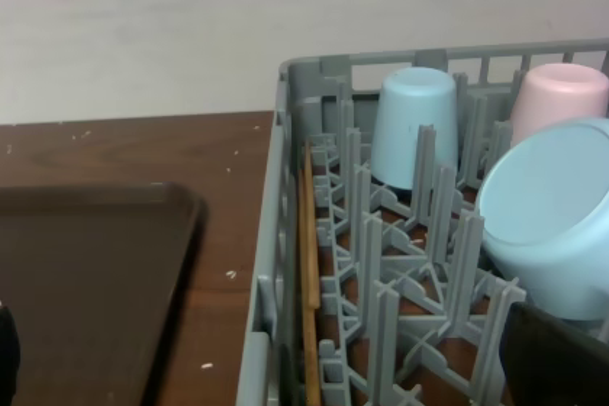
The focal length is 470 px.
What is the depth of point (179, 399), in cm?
27.2
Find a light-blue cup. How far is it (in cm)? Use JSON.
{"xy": [415, 125], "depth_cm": 36.2}
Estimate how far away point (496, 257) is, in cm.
26.8
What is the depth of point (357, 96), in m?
0.49
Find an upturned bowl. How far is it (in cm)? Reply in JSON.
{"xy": [595, 221], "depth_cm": 22.3}
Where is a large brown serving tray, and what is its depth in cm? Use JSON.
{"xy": [21, 277], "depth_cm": 37.1}
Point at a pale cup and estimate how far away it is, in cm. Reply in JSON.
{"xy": [561, 96], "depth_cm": 33.1}
